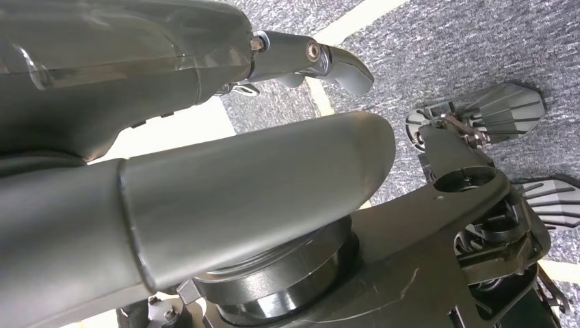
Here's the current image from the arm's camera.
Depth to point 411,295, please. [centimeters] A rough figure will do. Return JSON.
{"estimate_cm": 19}
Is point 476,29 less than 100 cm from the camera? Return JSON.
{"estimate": true}
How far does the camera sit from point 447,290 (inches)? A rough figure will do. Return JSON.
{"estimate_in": 8}
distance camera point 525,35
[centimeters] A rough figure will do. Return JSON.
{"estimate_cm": 51}
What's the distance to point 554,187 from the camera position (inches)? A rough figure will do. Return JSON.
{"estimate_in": 22}
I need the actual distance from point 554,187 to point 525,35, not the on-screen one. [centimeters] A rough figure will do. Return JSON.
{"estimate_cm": 29}
